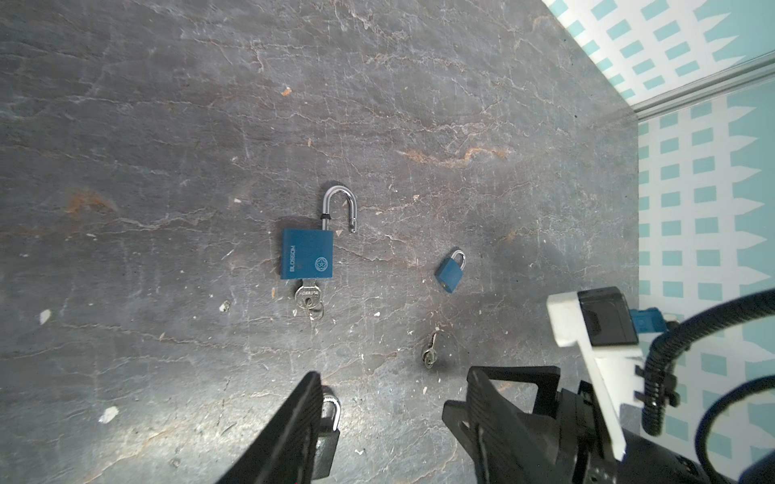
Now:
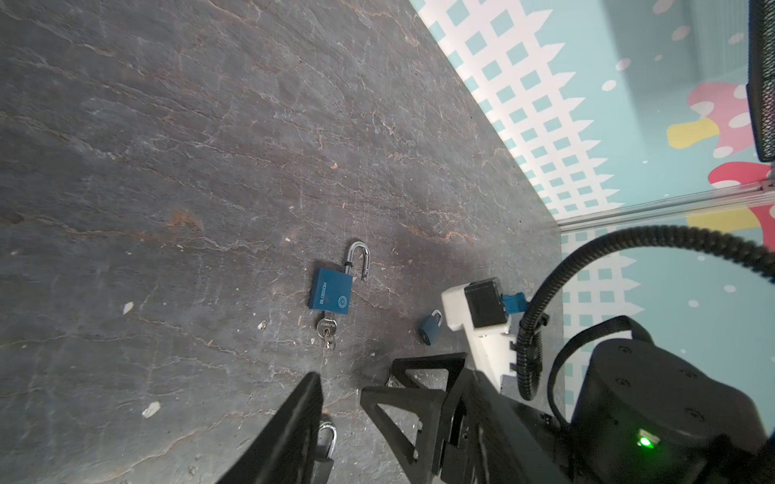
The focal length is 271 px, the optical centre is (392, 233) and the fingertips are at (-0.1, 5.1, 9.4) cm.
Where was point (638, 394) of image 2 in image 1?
out of view
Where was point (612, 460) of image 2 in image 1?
out of view
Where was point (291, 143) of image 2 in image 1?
[215, 71]
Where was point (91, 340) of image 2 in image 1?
[10, 358]
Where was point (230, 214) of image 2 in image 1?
[149, 183]
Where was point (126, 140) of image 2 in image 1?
out of view
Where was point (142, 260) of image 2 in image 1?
[45, 260]
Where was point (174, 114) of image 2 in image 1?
[30, 62]
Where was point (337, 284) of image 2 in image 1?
[312, 245]
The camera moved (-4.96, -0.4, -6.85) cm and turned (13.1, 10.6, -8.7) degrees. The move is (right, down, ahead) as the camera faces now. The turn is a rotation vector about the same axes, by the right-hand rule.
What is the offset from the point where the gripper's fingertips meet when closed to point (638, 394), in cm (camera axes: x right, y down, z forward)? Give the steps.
Same point in image 1: out of view, so can't triangulate
Depth by eye ≈ 13.3 cm
Right of the camera ≈ 12.1 cm
Down from the camera ≈ 7.4 cm
Offset = (right, down, depth) − fingertips = (12.1, 7.4, 13.3) − (-0.1, 5.1, 9.4) = (12.2, 2.3, 3.9) cm
Between the fingers? no
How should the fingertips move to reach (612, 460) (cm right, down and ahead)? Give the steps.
Same point in image 1: out of view, so can't triangulate
Depth by eye ≈ 13.6 cm
Right of the camera ≈ 11.1 cm
Down from the camera ≈ 10.7 cm
Offset = (right, down, depth) − fingertips = (11.1, 10.7, 13.6) − (-0.1, 5.1, 9.4) = (11.2, 5.6, 4.2) cm
Between the fingers? no
